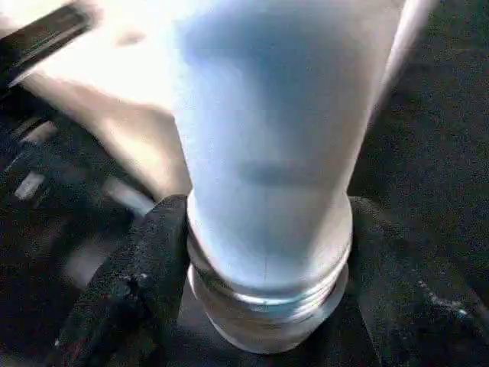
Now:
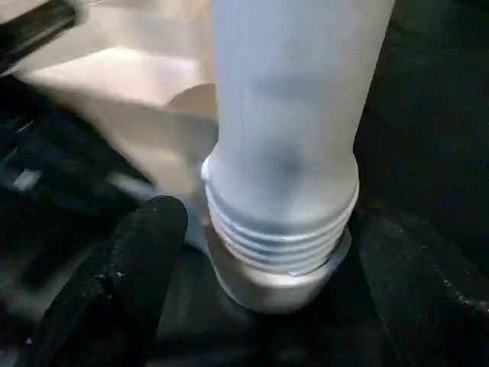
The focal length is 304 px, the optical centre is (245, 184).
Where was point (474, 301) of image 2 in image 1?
on the gripper
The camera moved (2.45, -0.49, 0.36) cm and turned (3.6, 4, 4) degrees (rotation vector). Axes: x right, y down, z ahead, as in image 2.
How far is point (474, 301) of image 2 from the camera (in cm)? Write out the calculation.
Same point in image 1: it moves with the camera, so can't triangulate
Depth ≈ 5.7 cm
